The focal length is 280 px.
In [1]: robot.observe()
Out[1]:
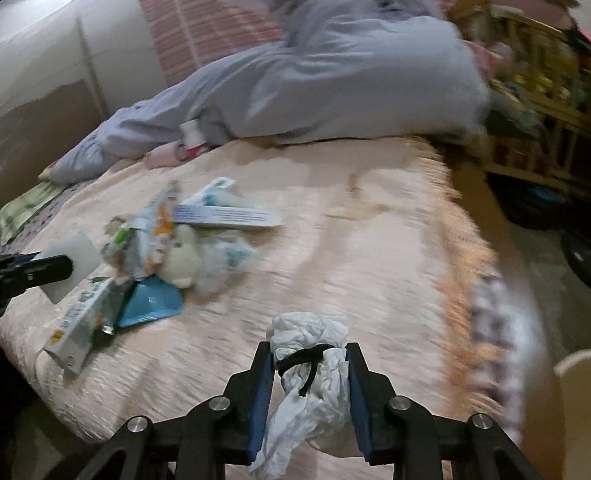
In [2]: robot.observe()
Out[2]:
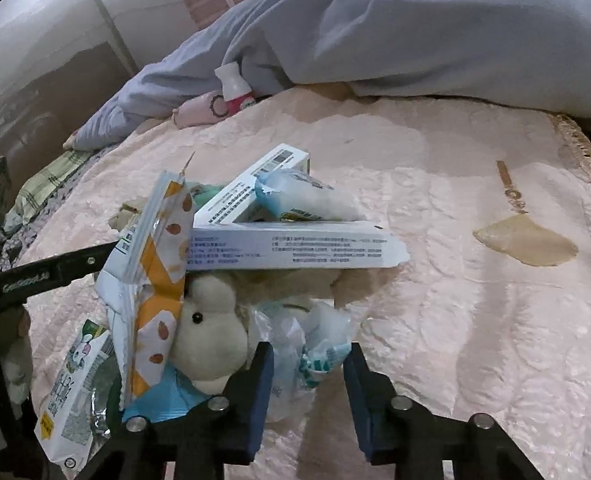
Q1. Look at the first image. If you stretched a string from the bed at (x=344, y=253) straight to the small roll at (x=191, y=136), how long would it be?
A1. It comes to 19.1in.

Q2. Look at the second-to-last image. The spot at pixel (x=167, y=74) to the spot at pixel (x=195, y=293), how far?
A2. 71.2in

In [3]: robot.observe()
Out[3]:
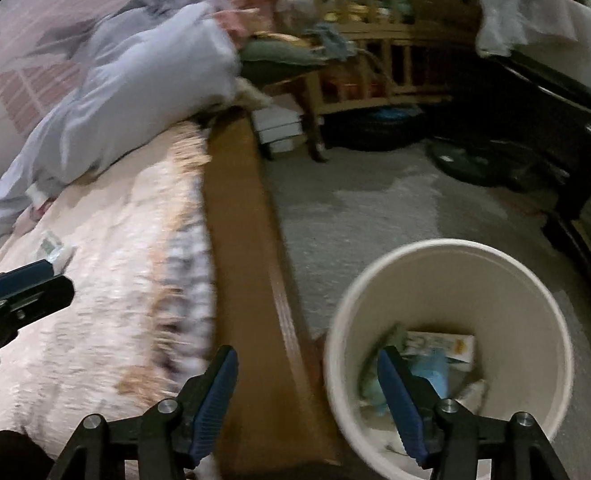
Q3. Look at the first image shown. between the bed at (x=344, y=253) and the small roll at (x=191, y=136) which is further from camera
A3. It would be the small roll.

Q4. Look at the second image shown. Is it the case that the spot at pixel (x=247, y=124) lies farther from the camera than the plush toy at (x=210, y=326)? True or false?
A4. true

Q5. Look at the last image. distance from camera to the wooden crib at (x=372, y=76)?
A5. 33.9in or so.

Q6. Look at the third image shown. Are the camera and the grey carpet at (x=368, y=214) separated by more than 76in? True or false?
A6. false

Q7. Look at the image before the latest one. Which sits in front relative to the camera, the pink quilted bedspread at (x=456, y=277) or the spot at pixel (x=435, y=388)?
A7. The spot at pixel (x=435, y=388) is in front.

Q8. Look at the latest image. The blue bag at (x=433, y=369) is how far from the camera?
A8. Close to 13.0in.

